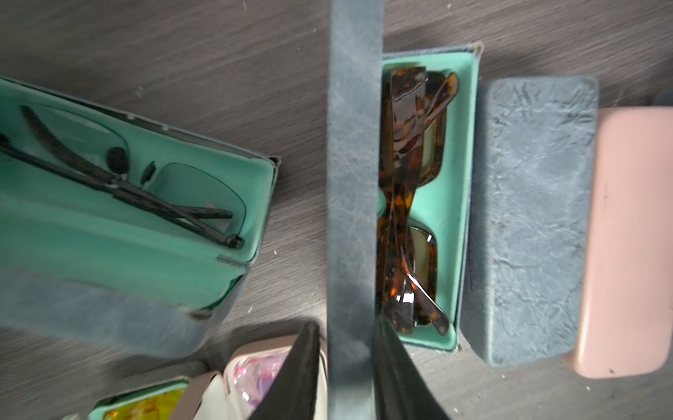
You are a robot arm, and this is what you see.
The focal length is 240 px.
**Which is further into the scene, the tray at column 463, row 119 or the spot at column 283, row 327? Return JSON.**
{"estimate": "spot at column 283, row 327"}

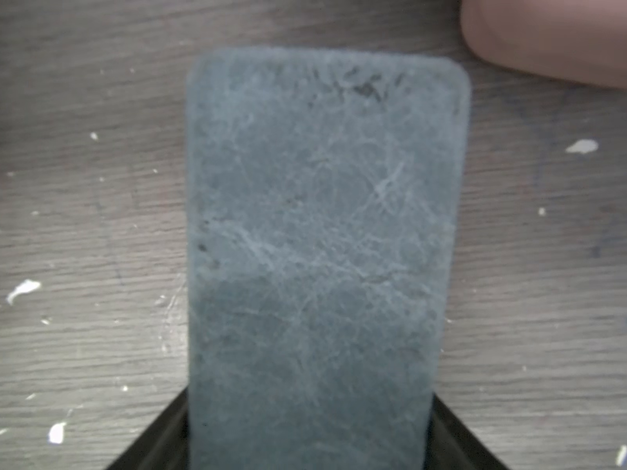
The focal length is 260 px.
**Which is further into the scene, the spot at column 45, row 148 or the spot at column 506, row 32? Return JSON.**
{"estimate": "spot at column 45, row 148"}

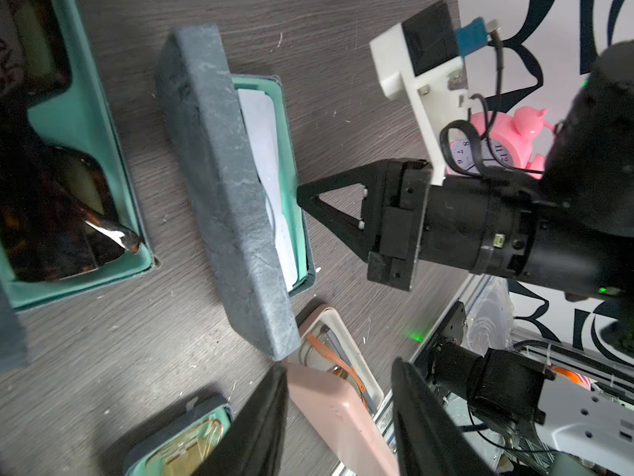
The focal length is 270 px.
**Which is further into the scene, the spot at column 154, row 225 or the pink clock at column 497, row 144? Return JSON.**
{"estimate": "pink clock at column 497, row 144"}

